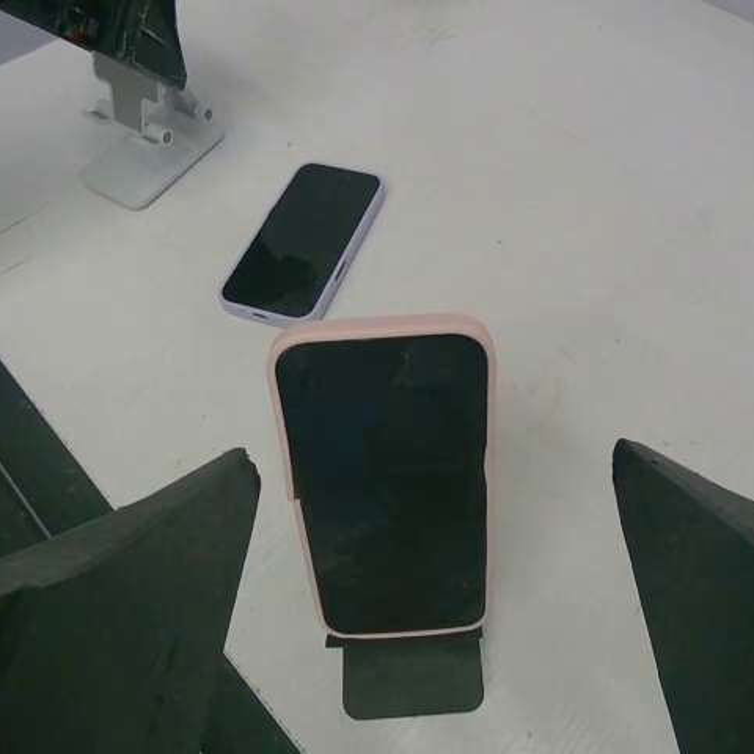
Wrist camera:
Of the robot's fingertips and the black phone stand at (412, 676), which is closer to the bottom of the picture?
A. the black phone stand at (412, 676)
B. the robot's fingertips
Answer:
A. the black phone stand at (412, 676)
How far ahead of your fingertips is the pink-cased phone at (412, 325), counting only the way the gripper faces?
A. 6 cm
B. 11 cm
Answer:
A. 6 cm
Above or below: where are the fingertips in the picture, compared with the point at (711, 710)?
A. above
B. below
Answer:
A. above
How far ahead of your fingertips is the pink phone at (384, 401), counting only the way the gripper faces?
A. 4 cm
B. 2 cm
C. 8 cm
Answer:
A. 4 cm
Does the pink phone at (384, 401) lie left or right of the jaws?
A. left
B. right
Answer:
A. left
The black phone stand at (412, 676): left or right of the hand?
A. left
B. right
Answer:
A. left
